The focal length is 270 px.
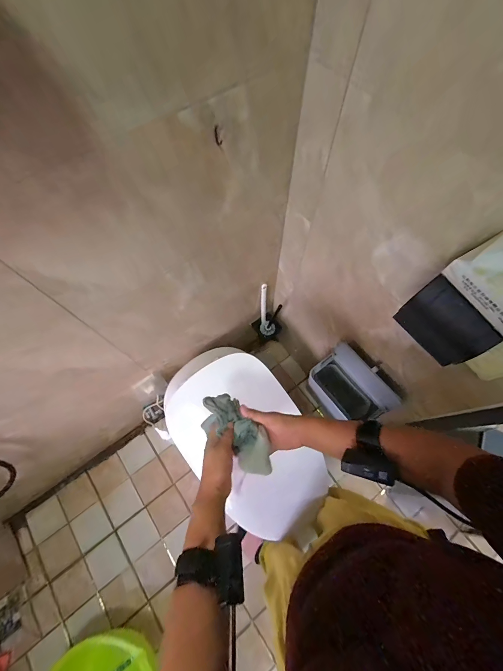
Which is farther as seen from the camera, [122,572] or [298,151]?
[122,572]

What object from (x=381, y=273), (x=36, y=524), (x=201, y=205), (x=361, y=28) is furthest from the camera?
(x=36, y=524)

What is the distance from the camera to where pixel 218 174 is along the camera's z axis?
530 millimetres

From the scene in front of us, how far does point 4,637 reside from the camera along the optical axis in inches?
39.54

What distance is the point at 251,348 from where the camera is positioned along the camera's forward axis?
1.273 meters

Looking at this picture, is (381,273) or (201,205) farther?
(381,273)

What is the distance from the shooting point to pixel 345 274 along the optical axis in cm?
76.0

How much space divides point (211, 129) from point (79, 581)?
1.603m

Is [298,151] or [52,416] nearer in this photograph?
[298,151]

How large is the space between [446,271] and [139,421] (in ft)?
4.155

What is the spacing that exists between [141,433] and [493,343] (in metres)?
1.344

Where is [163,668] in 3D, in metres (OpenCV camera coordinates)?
(-0.097, 0.366, 0.298)

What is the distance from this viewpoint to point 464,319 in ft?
1.311

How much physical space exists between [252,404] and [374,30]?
88.9cm

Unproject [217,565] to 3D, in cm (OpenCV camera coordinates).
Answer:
(-4.5, 30.7, 36.1)

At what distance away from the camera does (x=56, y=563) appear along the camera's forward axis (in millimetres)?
1111

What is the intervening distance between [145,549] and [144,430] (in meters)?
0.482

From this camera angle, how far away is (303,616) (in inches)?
13.36

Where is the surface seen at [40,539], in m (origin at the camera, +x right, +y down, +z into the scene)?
(-0.885, 0.859, 1.137)

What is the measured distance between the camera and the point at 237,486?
86.2 cm

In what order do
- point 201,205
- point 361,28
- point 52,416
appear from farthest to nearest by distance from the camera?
1. point 52,416
2. point 201,205
3. point 361,28

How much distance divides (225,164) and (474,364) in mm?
620

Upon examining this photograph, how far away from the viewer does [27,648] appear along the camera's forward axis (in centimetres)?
101.4
